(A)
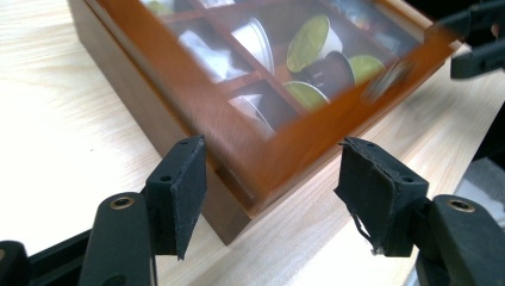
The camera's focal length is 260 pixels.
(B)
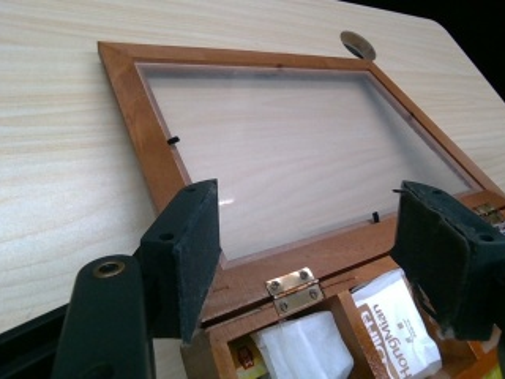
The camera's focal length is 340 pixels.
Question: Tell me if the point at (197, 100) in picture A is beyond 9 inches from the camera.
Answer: No

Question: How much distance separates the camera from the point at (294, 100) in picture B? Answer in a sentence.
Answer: From where the picture was taken, the point at (294, 100) in picture B is about 11.6 inches away.

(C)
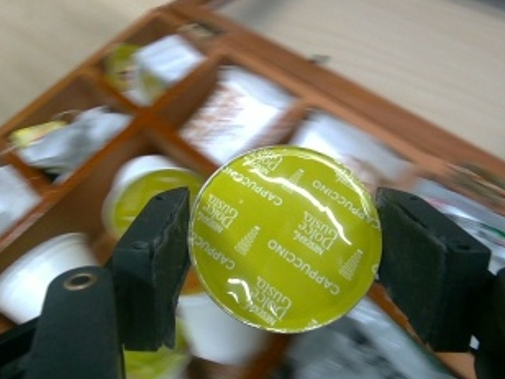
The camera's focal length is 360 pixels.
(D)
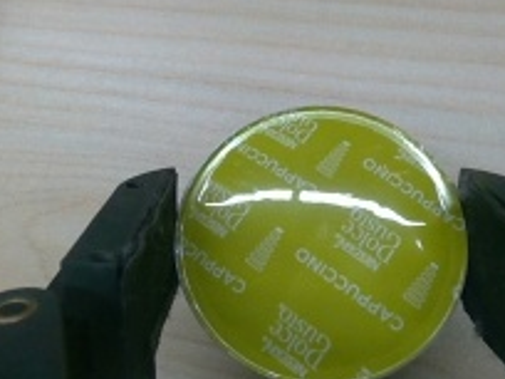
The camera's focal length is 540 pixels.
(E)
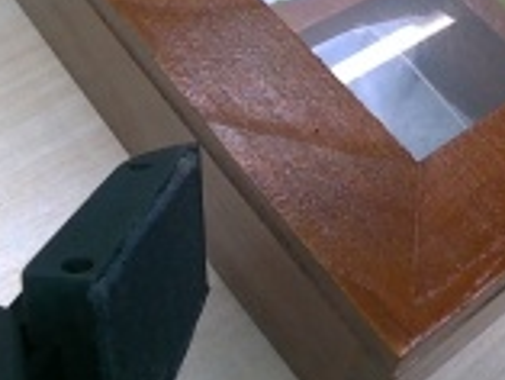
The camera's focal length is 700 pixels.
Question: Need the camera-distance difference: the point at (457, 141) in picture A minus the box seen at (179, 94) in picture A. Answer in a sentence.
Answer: How much farther the point at (457, 141) in picture A is than the box seen at (179, 94) in picture A from the camera: 6.6 inches.

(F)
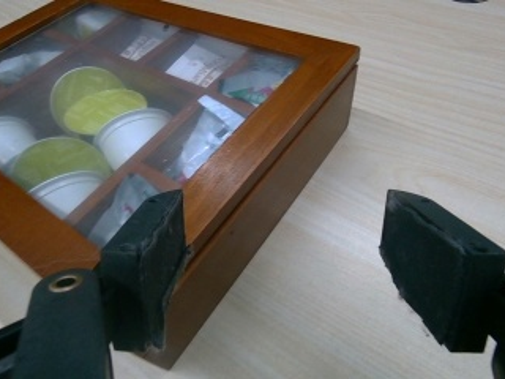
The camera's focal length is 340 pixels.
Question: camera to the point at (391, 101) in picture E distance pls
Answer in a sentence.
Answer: The point at (391, 101) in picture E appears at a camera distance of 5.0 inches.

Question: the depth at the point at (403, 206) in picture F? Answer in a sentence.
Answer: The point at (403, 206) in picture F has a depth from the camera of 3.1 inches.

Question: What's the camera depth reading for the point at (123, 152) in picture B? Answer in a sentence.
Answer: The camera sees the point at (123, 152) in picture B at a depth of 8.3 inches.

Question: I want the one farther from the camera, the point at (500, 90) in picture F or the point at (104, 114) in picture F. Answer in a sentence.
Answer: When the point at (500, 90) in picture F and the point at (104, 114) in picture F are compared by camera distance, the farther is the point at (500, 90) in picture F.

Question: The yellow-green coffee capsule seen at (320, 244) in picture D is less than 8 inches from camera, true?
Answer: Yes

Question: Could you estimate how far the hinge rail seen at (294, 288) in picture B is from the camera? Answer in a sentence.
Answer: The hinge rail seen at (294, 288) in picture B sits 5.9 inches from the camera.

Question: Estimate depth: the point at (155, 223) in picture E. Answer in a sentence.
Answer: The camera sees the point at (155, 223) in picture E at a depth of 3.3 inches.

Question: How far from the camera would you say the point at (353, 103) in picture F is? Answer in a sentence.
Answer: The photo places the point at (353, 103) in picture F at a depth of 10.4 inches.

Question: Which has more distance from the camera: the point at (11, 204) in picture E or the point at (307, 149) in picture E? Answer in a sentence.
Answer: Of the pair the point at (307, 149) in picture E and the point at (11, 204) in picture E, the one farther out is the point at (11, 204) in picture E.

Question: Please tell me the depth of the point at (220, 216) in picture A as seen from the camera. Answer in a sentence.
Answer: The point at (220, 216) in picture A sits 5.1 inches from the camera.

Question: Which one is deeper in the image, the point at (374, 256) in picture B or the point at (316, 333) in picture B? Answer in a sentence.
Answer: Of the point at (316, 333) in picture B and the point at (374, 256) in picture B, the camera is farther from the point at (374, 256) in picture B.

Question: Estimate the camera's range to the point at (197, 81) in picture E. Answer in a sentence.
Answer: The z-distance from the camera to the point at (197, 81) in picture E is 4.4 inches.

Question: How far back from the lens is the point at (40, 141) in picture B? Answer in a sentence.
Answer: From where the picture was taken, the point at (40, 141) in picture B is about 7.8 inches away.

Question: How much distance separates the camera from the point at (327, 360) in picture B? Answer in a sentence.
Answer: The camera is separated from the point at (327, 360) in picture B by 5.6 inches.

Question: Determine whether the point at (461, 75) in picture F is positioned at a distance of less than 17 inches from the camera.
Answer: Yes

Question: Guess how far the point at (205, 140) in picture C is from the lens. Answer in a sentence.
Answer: The point at (205, 140) in picture C sits 7.8 inches from the camera.

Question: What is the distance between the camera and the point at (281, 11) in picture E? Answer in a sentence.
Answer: The z-distance from the camera to the point at (281, 11) in picture E is 5.3 inches.

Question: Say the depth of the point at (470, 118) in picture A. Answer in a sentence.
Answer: The point at (470, 118) in picture A sits 11.9 inches from the camera.

